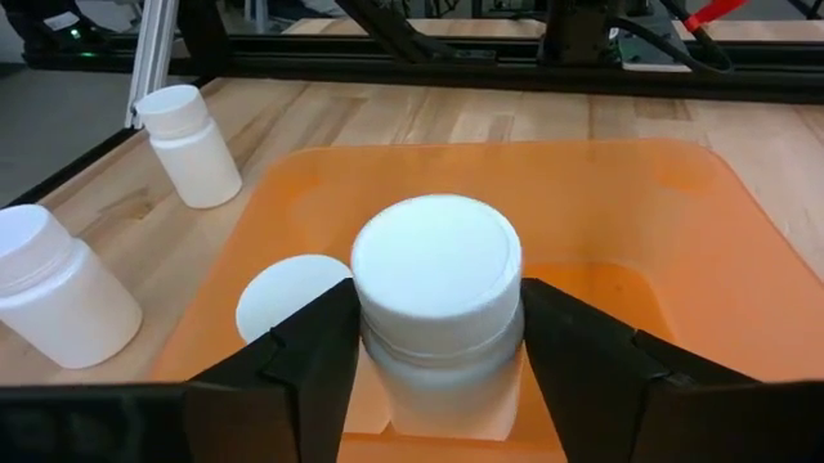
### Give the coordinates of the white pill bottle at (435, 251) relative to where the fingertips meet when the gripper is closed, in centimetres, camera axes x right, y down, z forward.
(-0.5, -1.4, -2.1)

